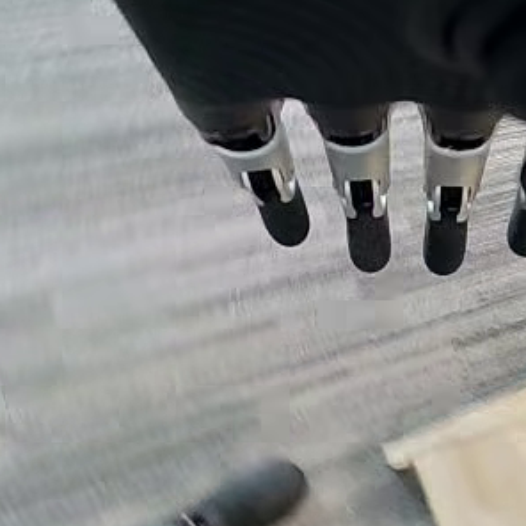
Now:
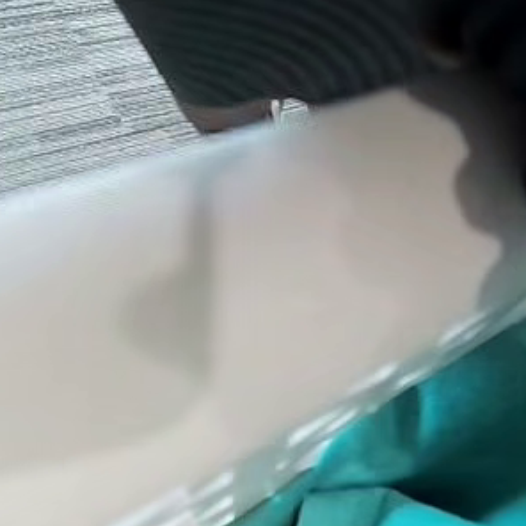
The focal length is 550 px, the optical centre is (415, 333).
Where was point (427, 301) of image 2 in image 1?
out of view
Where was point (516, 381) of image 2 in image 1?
out of view
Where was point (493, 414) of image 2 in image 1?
out of view
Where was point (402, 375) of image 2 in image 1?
out of view
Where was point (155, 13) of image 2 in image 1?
on the gripper
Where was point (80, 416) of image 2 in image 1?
out of view
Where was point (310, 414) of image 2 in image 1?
out of view
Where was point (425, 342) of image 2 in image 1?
out of view
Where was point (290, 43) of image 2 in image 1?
on the gripper
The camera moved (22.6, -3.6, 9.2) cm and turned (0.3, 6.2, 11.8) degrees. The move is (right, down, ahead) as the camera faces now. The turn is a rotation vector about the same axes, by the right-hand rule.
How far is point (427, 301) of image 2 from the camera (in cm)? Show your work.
Same point in image 1: out of view, so can't triangulate
Depth ≈ 6.8 cm
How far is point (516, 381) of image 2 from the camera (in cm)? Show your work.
Same point in image 1: out of view, so can't triangulate
Depth ≈ 12.7 cm
